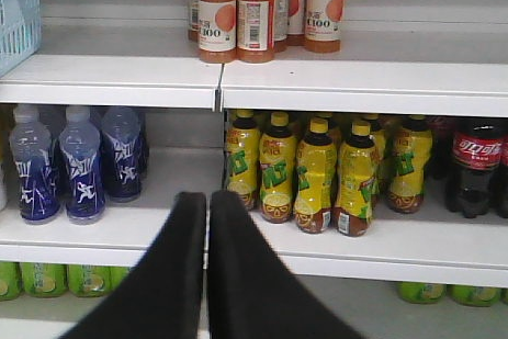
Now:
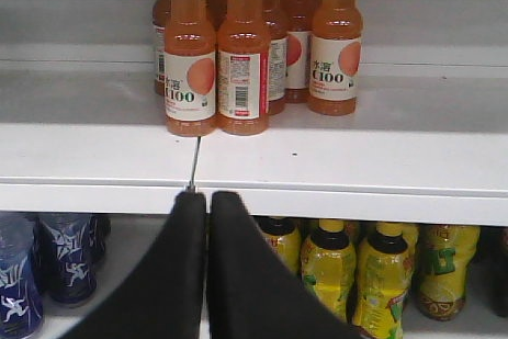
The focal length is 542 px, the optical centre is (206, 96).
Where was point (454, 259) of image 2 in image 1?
[413, 161]
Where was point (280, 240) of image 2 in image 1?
[281, 143]
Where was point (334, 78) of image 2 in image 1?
[323, 24]
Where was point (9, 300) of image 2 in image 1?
[82, 185]
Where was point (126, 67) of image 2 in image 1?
[165, 23]
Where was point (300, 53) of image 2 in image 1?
[298, 6]
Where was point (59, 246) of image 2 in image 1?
[117, 152]
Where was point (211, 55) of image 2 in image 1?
[232, 3]
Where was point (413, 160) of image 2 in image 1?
[376, 76]
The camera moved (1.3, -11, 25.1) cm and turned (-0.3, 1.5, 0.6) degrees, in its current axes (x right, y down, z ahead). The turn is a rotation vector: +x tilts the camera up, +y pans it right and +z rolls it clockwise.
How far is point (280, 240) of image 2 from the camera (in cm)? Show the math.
In image 1: (281, 143)
Lens distortion: small
Corrected for the turn = (281, 143) rotated by (0.3, -1.5, -0.6) degrees = (267, 139)
Disparity in y = 139 − 240 = -101 px
Pixels from centre = 139 − 96 = 43 px
Depth = (focal length × move down − pixels from centre × move ahead) / disparity = (542 × (-11) − 43 × 25.1) / (-101) = (-5962 − 1079.3) / (-101) = -7041.3 / (-101) = 69.7 cm
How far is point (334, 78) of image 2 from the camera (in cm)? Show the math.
In image 1: (323, 24)
Lens distortion: small
Corrected for the turn = (323, 24) rotated by (0.3, -1.5, -0.6) degrees = (308, 20)
Disparity in y = 20 − 78 = -58 px
Pixels from centre = 20 − 96 = -76 px
Depth = (focal length × move down − pixels from centre × move ahead) / disparity = (542 × (-11) − (-76) × 25.1) / (-58) = (-5962 − (-1907.6)) / (-58) = -4054.4 / (-58) = 69.9 cm
